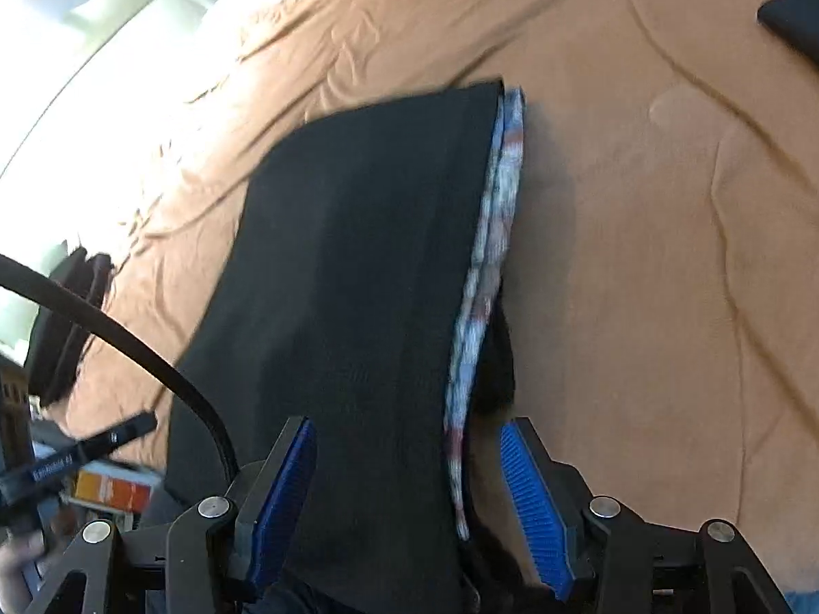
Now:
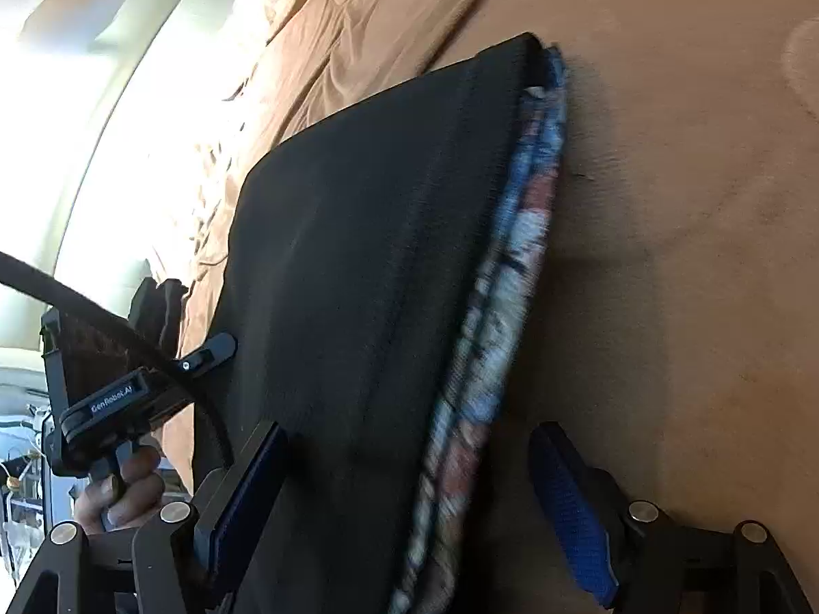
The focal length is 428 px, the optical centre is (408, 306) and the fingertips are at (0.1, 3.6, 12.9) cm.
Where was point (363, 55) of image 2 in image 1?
[367, 80]
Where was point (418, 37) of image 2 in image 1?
[429, 76]
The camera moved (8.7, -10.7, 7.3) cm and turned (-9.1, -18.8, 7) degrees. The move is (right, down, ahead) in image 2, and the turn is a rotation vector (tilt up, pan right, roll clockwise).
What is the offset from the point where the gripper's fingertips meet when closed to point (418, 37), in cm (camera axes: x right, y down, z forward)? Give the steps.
In image 1: (429, 76)
Lens distortion: large, but it has little effect on this depth
Without the rotation = (429, 76) rotated by (9.1, 18.8, -7) degrees = (549, -51)
Parallax in x = 549 − 418 = 131 px
Pixels from centre = 549 − 408 = 141 px
Depth = (focal length × move right − pixels from centre × move ahead) / parallax = (428 × 8.7 − 141 × 7.3) / 131 = (3723.6 − 1029.3) / 131 = 2694.3 / 131 = 20.6 cm
Right of the camera ≈ 0.5 cm
Down from the camera ≈ -15.2 cm
From the fingertips = (right, down, depth) − fingertips = (0.5, -15.2, 20.6) − (0.1, 3.6, 12.9) = (0.4, -18.8, 7.7) cm
Would the fingertips close on that exact spot? no
